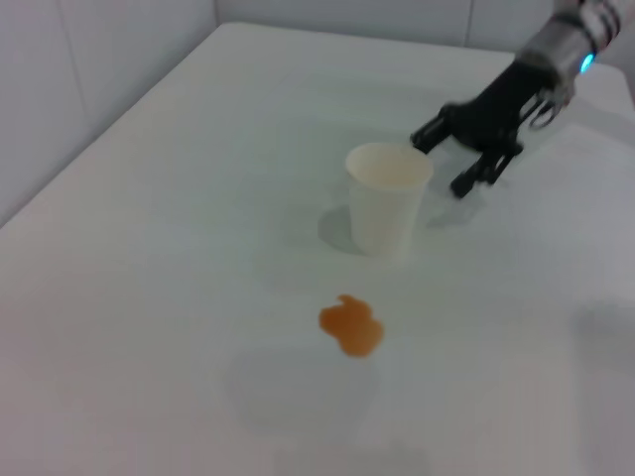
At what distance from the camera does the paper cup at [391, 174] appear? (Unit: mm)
Approximately 524 mm.
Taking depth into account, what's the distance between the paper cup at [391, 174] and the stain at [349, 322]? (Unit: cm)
That's roughly 13.8 cm.
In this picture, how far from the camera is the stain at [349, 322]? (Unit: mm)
The depth is 475 mm.
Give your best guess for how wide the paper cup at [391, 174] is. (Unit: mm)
58 mm
